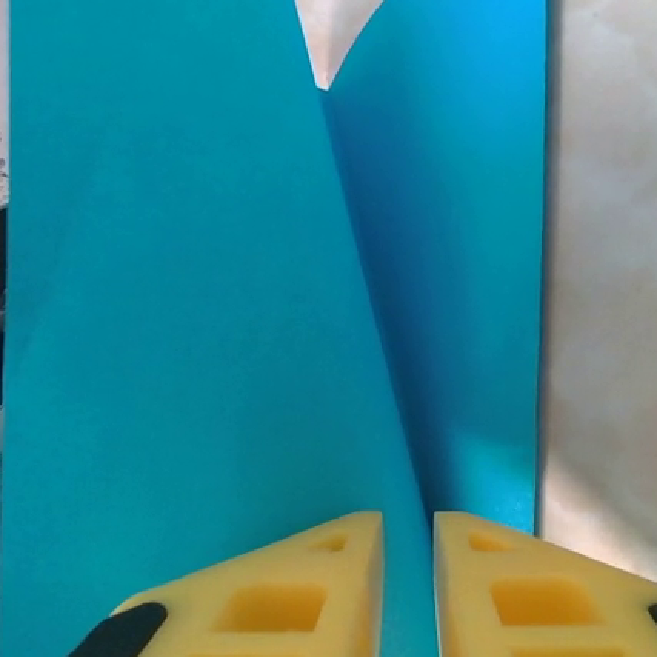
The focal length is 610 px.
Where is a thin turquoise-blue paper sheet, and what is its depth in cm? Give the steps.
Location: (202, 413)
Opposite edges: (10, 304), (370, 304)
Span in pixels = 370 − 10 = 360 px
Actual span ≈ 5.0 cm
Distance from the camera = focal length × actual span / span in pixels = 610 × 5.0 / 360 = 8.5 cm
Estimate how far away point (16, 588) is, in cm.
7.8
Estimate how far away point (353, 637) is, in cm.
5.8
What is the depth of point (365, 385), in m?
0.10
